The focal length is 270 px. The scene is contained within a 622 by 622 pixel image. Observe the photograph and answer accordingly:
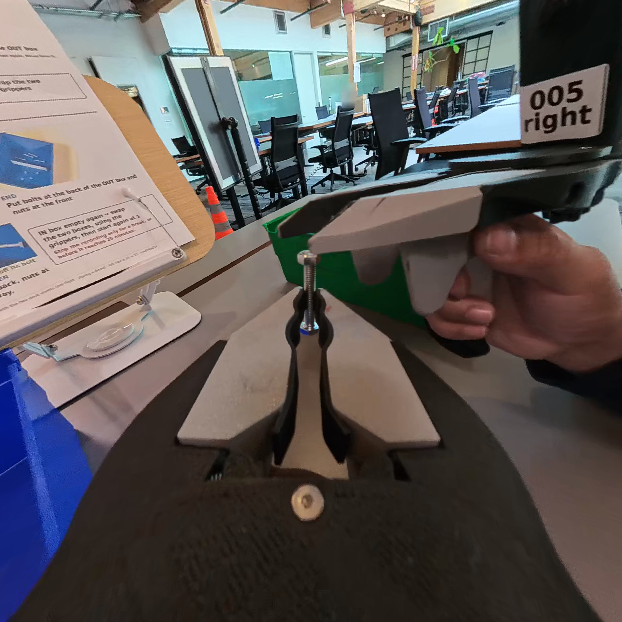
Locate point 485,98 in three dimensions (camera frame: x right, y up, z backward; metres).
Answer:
(3.158, 3.830, -4.921)

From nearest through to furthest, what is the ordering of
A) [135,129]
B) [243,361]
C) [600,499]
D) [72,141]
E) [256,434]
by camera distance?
[256,434]
[243,361]
[600,499]
[72,141]
[135,129]

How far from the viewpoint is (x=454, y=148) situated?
1.472 meters

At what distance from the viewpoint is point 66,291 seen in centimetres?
26.4

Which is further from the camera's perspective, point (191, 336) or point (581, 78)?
point (191, 336)

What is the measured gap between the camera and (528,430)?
0.213m

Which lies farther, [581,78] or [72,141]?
[72,141]

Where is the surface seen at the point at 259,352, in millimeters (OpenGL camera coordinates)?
(-17, -14, -89)

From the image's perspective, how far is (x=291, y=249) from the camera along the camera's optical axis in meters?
0.399

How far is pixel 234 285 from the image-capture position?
1.608 ft

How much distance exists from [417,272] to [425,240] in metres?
0.014

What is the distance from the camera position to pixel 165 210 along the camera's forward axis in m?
0.338

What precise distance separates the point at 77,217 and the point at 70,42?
7283mm

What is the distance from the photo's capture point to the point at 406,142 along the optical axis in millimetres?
1873

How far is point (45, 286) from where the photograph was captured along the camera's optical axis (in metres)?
0.258

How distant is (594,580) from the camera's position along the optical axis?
0.478 feet

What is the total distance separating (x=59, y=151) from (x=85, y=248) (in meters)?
0.106

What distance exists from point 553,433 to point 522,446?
29 millimetres

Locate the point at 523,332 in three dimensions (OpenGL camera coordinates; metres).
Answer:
(0.137, -0.014, -0.173)

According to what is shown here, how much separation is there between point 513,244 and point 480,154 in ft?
5.880

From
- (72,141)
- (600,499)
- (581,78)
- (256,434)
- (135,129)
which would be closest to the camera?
(256,434)

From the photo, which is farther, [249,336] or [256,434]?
[249,336]

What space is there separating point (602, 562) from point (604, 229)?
20.26 inches
